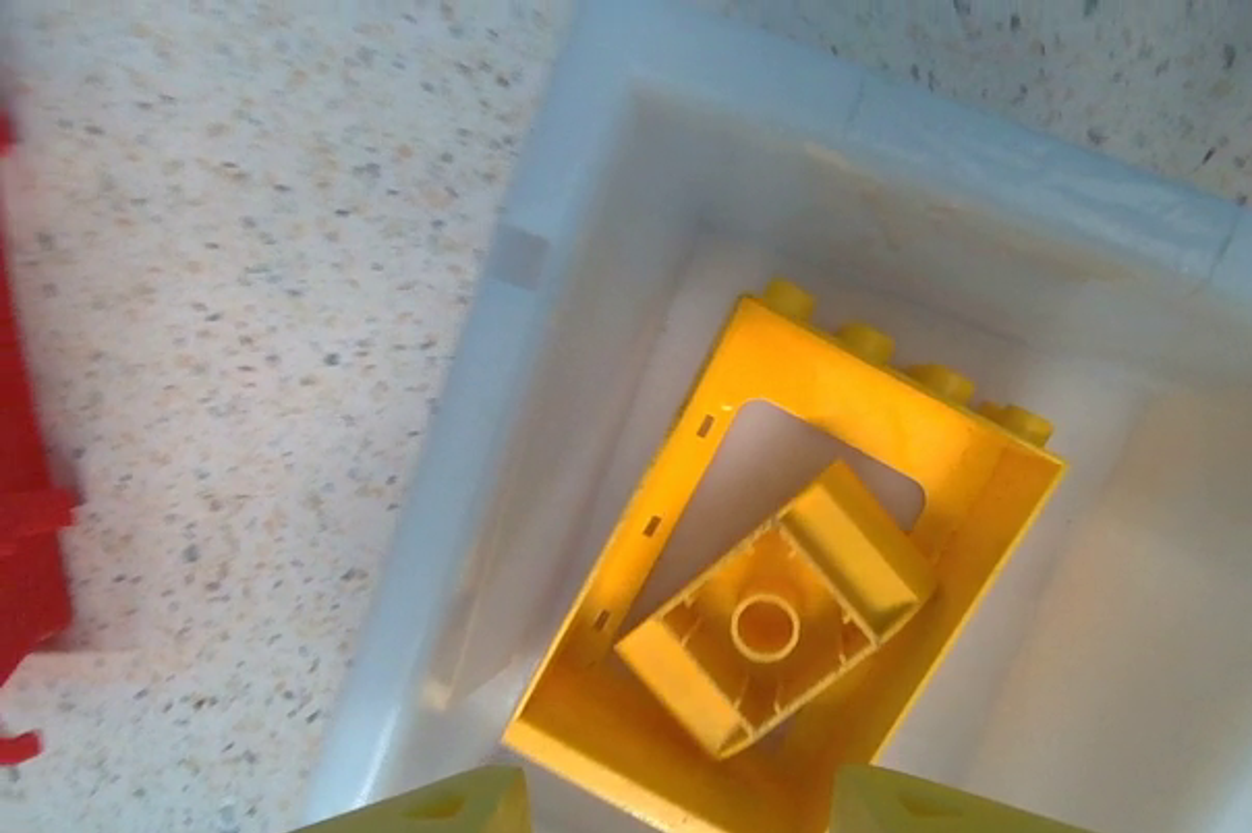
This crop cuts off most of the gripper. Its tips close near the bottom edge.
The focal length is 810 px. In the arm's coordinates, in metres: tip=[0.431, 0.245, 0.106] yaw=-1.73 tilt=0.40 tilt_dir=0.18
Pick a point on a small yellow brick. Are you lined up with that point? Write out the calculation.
Small yellow brick: at (774, 624)
Spot straight below the gripper: (726, 652)
Gap right in the image ≈ 0.009 m
Gap up in the image ≈ 0.005 m
Image right, in the arm's axes = (cos(yaw), sin(yaw)) = (cos(-1.73), sin(-1.73)) = (-0.159, -0.987)
Image up, in the arm's axes = (-sin(yaw), cos(yaw)) = (0.987, -0.159)
Move = gap right × image right + gap up × image up = 0.009 × (-0.159, -0.987) + 0.005 × (0.987, -0.159) = (0.004, -0.010) m
Target = tip + move = (0.431, 0.245) + (0.004, -0.010) = (0.435, 0.235) m
Distance to move = √(0.004² + (-0.010)²) = 0.011 m
Lined up (within 0.02 m)? 0.011 < 0.02, so yes
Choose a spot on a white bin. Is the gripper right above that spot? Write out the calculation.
White bin: at (685, 117)
Spot straight below the gripper: (726, 652)
Gap right in the image ≈ 0.000 m
Gap up in the image ≈ 0.082 m
Image right, in the arm's axes = (cos(yaw), sin(yaw)) = (cos(-1.73), sin(-1.73)) = (-0.159, -0.987)
Image up, in the arm's axes = (-sin(yaw), cos(yaw)) = (0.987, -0.159)
Move = gap right × image right + gap up × image up = 0.000 × (-0.159, -0.987) + 0.082 × (0.987, -0.159) = (0.081, -0.013) m
Target = tip + move = (0.431, 0.245) + (0.081, -0.013) = (0.512, 0.232) m
Distance to move = √(0.081² + (-0.013)²) = 0.082 m
Lined up (within 0.02 m)? 0.082 ≥ 0.02, so no
